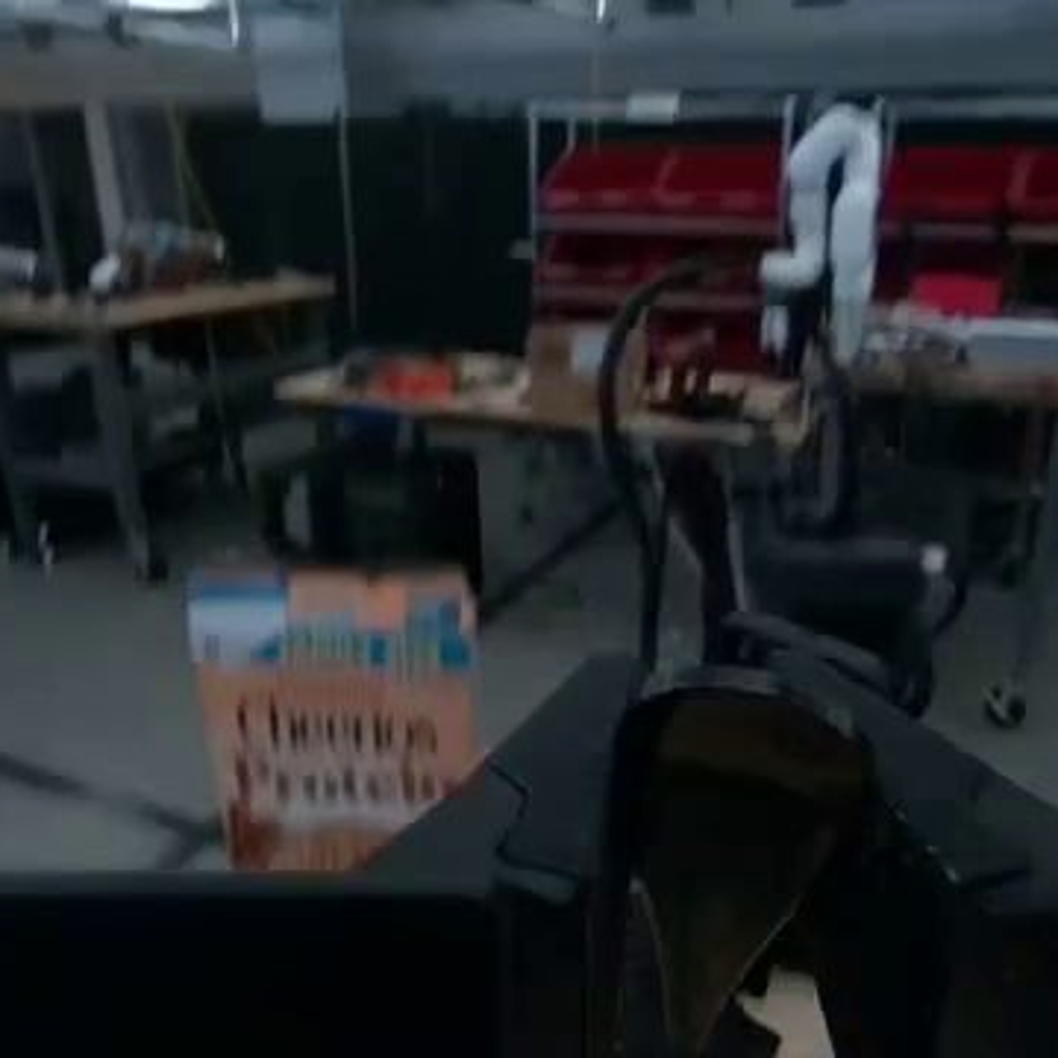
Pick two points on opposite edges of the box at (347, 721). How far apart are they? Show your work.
Actual size ≈ 19.4 cm
Endpoints: (207, 721), (471, 721)
Apparent size = 471 - 207 = 264 px
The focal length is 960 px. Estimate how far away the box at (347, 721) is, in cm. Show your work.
Distance from the camera = focal length · actual size / apparent size = 960 · 19.4 / 264 = 70.5 cm
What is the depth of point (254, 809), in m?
0.711
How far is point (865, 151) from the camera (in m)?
2.418
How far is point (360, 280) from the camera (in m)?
4.835
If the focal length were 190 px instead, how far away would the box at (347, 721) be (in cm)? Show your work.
Distance from the camera = focal length · actual size / apparent size = 190 · 19.4 / 264 = 14.0 cm
